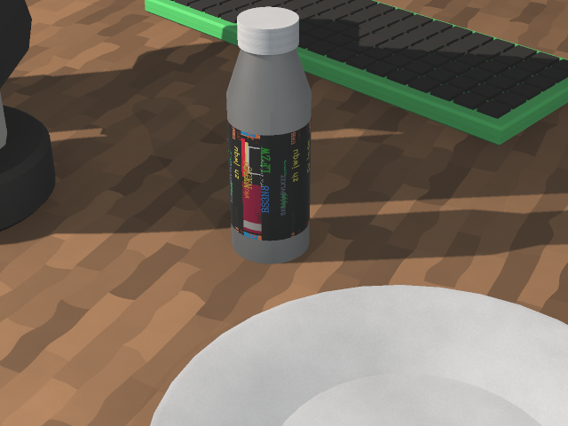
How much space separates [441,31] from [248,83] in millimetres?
330

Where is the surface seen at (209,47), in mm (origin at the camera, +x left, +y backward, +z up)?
(60, -773, 132)

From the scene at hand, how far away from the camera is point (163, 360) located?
45.4cm

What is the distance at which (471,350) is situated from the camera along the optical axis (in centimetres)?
44.4

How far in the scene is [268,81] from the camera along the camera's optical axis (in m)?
0.469

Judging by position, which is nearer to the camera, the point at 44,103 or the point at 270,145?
the point at 270,145

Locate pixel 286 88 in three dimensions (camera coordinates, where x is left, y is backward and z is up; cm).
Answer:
(-0.1, -47.2, 6.1)

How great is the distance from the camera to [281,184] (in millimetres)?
495

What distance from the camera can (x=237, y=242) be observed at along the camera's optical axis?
1.720 ft

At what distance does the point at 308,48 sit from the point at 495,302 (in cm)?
32.9

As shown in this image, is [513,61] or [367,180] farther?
[513,61]

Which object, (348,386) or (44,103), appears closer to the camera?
(348,386)

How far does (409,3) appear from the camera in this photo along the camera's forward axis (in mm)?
858

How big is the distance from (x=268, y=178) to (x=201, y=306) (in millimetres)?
73

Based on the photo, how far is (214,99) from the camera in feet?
2.271

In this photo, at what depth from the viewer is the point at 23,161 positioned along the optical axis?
0.544 meters

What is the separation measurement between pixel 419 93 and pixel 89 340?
1.015ft

